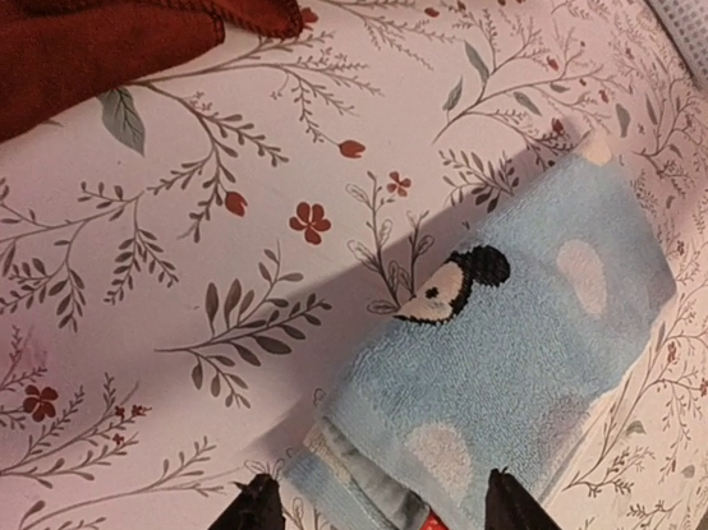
Work out how far left or right the dark red towel @ 64,38 is from the claw. I need it in cm. A rough figure will do. Leave out the unit. Positive means right. Answer: -12
Where does the dark red towel @ 64,38 lie vertically with respect to the gripper's line of approach, according to the wrist camera? I need it in cm. A rough figure will do. Leave out the unit. Count down as positive. Answer: -12
The dark red towel @ 64,38 — how far ahead of the fingertips along the approach axis? I need it in cm. A rough figure will do. Leave out the unit. Answer: 8
Does the direction the gripper faces take it within 5 cm of the light blue towel @ 531,325? Answer: no
